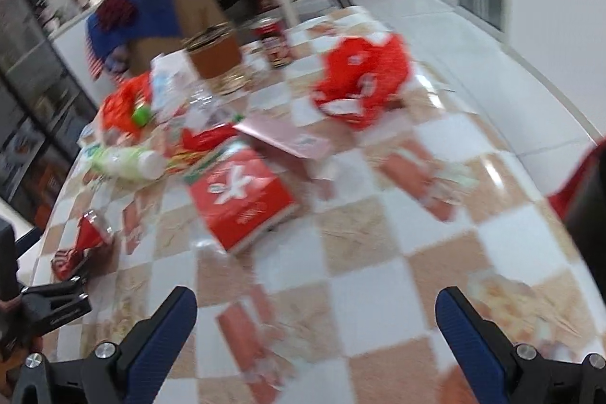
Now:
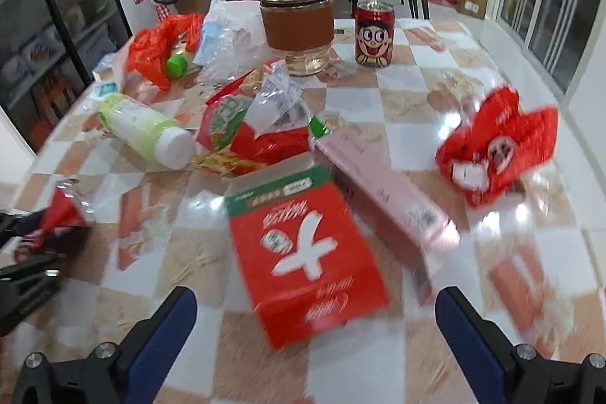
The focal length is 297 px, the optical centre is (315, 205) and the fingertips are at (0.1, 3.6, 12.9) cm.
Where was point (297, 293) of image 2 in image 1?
[230, 210]
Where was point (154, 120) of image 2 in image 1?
[132, 151]
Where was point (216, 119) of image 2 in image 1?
[170, 136]
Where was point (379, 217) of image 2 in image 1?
[284, 156]
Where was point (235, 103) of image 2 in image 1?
[178, 121]
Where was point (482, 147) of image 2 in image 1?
[351, 86]
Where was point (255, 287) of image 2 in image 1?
[206, 216]
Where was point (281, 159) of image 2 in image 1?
[216, 145]
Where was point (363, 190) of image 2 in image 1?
[266, 142]
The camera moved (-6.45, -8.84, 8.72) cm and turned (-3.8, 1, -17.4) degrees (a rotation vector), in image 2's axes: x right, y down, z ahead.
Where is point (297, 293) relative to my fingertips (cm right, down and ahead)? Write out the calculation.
Match in image 1: (230, 210)
Lens distortion: small
With the camera's turn undone = (230, 210) rotated by (3.8, -1, 17.4) degrees = (229, 164)
Parallax in y = 164 − 293 = -129 px
Pixels from centre = 164 − 205 = -41 px
Depth = (focal length × move down − pixels from centre × move ahead) ÷ parallax = (297 × (-8.84) − (-41) × 8.72) ÷ (-129) = (-2625.48 − (-357.52)) ÷ (-129) = -2267.96 ÷ (-129) = 17.6 cm
Right of the camera ≈ -1.1 cm
Down from the camera ≈ 5.4 cm
From the fingertips = (right, down, depth) − fingertips = (-1.1, 5.4, 17.6) − (0.1, 3.6, 12.9) = (-1.2, 1.8, 4.7) cm
Between the fingers? no
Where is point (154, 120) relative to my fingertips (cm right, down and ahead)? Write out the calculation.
Match in image 1: (132, 151)
Lens distortion: too large to triangulate
Depth ≈ 25.2 cm
Right of the camera ≈ -15.8 cm
Down from the camera ≈ -8.4 cm
From the fingertips = (right, down, depth) − fingertips = (-15.8, -8.4, 25.2) − (0.1, 3.6, 12.9) = (-15.9, -12.0, 12.3) cm
Between the fingers? no
